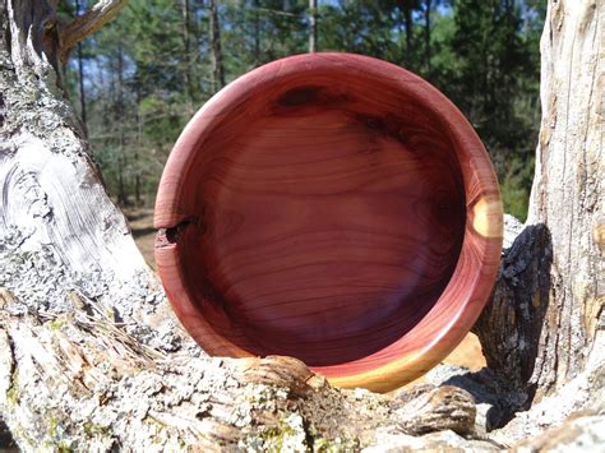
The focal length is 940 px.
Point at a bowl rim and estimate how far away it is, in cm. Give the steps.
Pixel: (469, 254)
Edges: (167, 160), (497, 272)
Apparent span = √((497 − 167)² + (272 − 160)²) = 348 px
Real span ≈ 19.0 cm
Depth = focal length × real span / apparent span = 940 × 19.0 / 348 = 51.3 cm
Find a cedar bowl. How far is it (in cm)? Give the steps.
Pixel: (331, 220)
Edges: (162, 181), (499, 258)
Apparent span = √((499 − 162)² + (258 − 181)²) = 346 px
Real span ≈ 20.7 cm
Depth = focal length × real span / apparent span = 940 × 20.7 / 346 = 56.2 cm
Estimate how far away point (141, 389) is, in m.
0.464
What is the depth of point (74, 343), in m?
0.510
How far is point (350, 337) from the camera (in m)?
0.567
